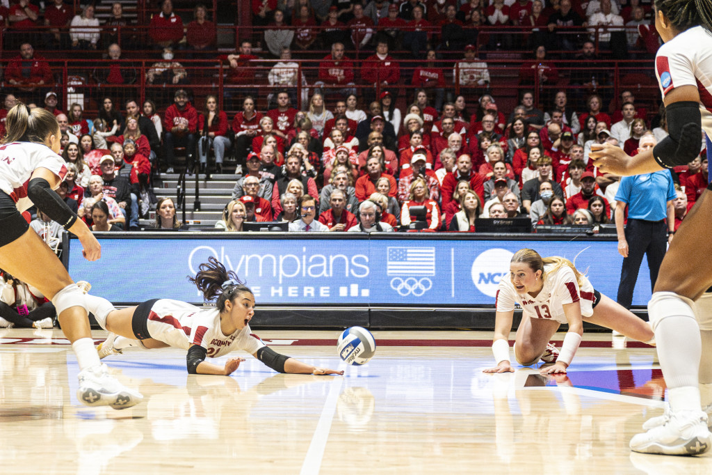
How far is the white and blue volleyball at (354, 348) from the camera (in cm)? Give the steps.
Endpoints: (356, 326), (356, 365)
Actual span ≈ 29.8 cm
Span in the image = 365 − 326 = 39 px
Focal length ≈ 730 px
Depth = focal length × actual span ÷ span in the image = 730 × 29.8 ÷ 39 = 557.8 cm
